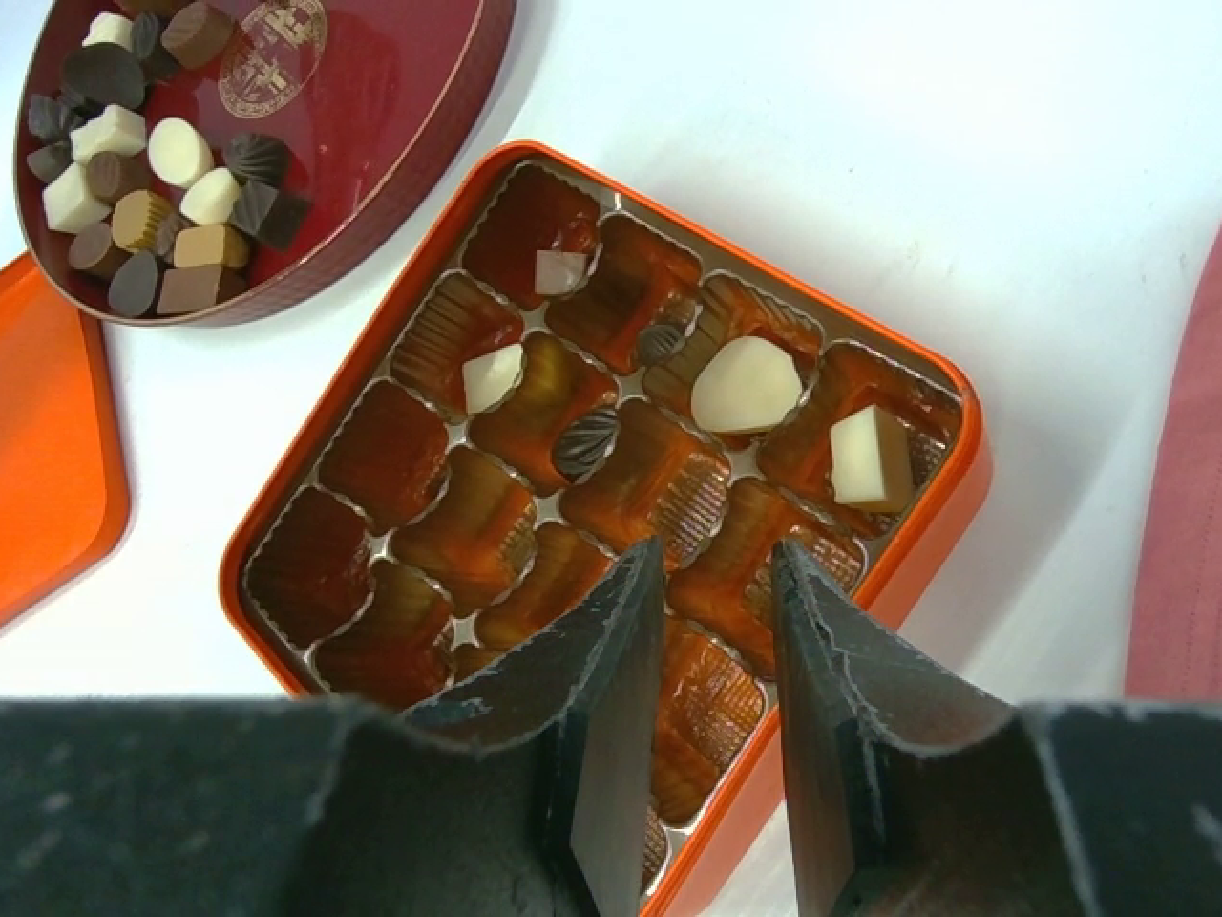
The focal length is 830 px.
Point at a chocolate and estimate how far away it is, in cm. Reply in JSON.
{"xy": [270, 211], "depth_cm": 35.9}
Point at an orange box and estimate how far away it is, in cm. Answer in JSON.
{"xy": [415, 535], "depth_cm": 26.9}
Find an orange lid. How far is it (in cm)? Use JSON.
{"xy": [21, 469], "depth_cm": 39.9}
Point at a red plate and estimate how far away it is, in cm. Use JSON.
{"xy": [359, 77], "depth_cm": 37.7}
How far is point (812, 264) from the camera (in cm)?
28.1
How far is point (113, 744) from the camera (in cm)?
3.3
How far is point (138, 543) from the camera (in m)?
0.367
